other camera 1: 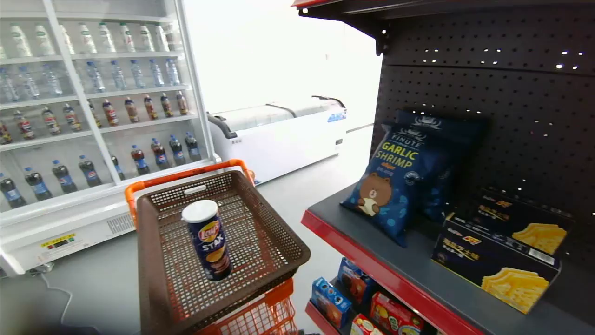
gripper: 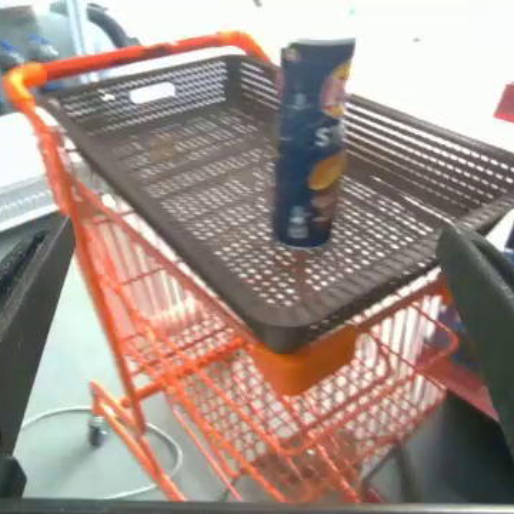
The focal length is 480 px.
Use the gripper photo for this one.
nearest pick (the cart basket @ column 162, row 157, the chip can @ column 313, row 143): chip can
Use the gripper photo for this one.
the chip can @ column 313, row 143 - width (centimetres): 5.8
